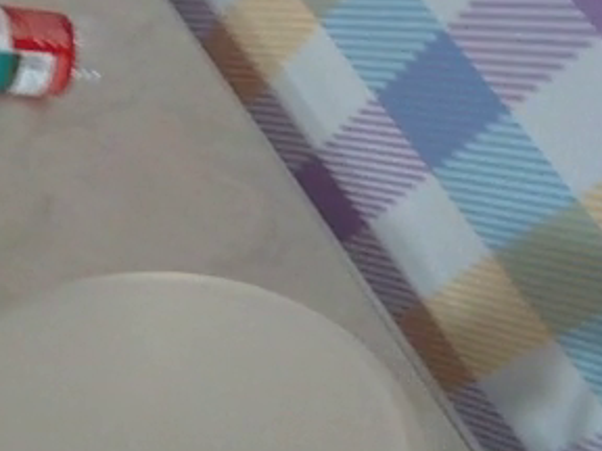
<question>I need to know: is pixel (425,103) over 40 centimeters from the camera?
Options: No | Yes</question>
<answer>Yes</answer>
<question>Depth-wise, how much farther is pixel (573,176) than pixel (21,207)?
Options: 13.5 centimeters | 19.2 centimeters</question>
<answer>13.5 centimeters</answer>
<question>quick check: pixel (226,333) or pixel (36,124) closer to cam?
Options: pixel (36,124) | pixel (226,333)</question>
<answer>pixel (226,333)</answer>
<question>Calculate the distance from pixel (36,124) to pixel (596,253).
Options: 4.5 centimeters | 9.8 centimeters | 21.1 centimeters | 45.4 centimeters</question>
<answer>45.4 centimeters</answer>
<question>Is pixel (596,253) at less than 200 centimeters from the camera?
Options: No | Yes</question>
<answer>Yes</answer>
<question>If I'm looking through this camera, how far away is pixel (596,211)?
Options: 69.6 centimeters | 35.1 centimeters</question>
<answer>69.6 centimeters</answer>
<question>What is the true 3D distance from pixel (425,103) to pixel (596,211)?
Options: 16.7 centimeters | 11.2 centimeters</question>
<answer>16.7 centimeters</answer>
<question>how far is pixel (226,333) from pixel (21,207) in real life
Options: 27.9 centimeters | 53.1 centimeters</question>
<answer>53.1 centimeters</answer>
